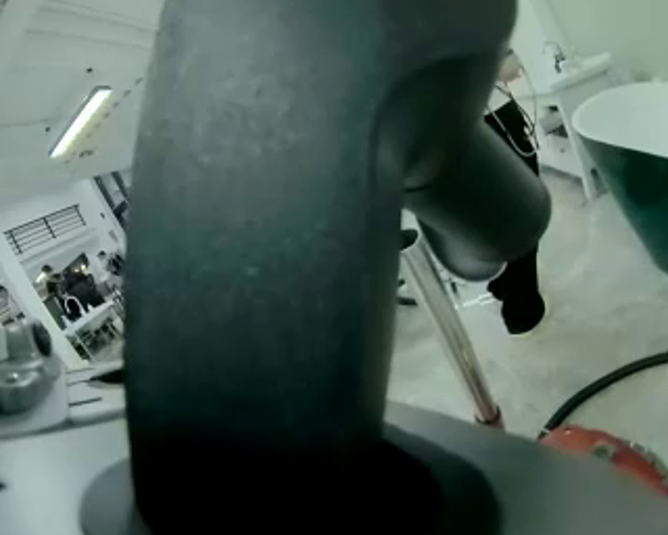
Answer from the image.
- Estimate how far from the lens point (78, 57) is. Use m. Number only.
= 1.840
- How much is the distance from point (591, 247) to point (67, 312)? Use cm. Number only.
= 518.4
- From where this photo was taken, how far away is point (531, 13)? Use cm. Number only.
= 183.4
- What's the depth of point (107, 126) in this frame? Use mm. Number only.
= 3210
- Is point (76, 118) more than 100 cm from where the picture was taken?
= Yes.
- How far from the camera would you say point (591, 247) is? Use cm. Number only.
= 142.0
